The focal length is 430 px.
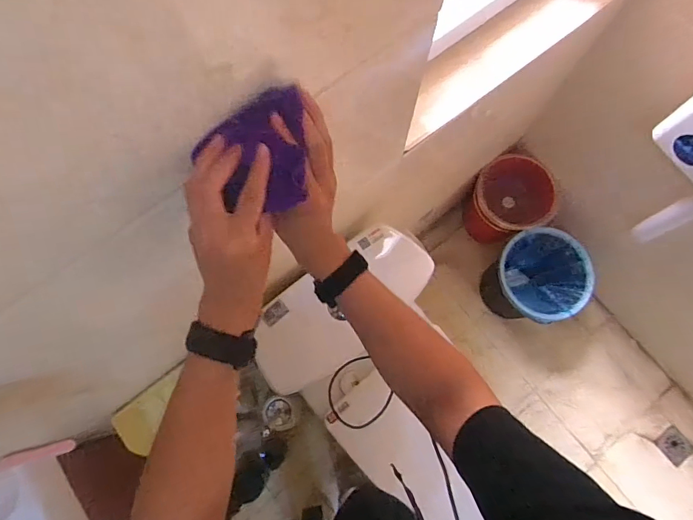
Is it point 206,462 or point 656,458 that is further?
point 656,458

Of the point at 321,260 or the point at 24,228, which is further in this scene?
the point at 321,260

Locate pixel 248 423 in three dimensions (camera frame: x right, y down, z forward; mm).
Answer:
(-301, 500, 1305)

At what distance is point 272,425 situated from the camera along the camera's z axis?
1.31 m

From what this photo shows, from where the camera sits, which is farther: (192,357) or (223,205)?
(192,357)

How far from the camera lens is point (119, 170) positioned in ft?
1.02

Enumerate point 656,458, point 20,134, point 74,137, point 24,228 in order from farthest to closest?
1. point 656,458
2. point 24,228
3. point 74,137
4. point 20,134

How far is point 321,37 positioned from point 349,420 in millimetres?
886

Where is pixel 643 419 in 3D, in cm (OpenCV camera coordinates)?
(114.3, 61.4, 164.0)

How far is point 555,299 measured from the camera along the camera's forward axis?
4.214 feet

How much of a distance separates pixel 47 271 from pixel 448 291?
1.28 m

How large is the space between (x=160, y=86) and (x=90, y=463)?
0.68 m

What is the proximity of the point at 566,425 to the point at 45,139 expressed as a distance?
1.67 m

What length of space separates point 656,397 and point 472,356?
746 millimetres

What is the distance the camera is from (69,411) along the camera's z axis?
53.3 centimetres

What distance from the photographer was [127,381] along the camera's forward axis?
0.59m

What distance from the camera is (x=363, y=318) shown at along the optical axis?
446mm

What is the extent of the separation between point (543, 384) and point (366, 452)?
79.7cm

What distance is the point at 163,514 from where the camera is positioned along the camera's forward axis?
34.8 centimetres

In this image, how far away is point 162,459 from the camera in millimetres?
360

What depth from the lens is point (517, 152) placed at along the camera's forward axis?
1.23 metres

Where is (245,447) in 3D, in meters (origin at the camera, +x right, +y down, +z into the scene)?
(-0.309, 0.570, 1.296)

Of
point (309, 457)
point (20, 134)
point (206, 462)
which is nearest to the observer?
point (20, 134)
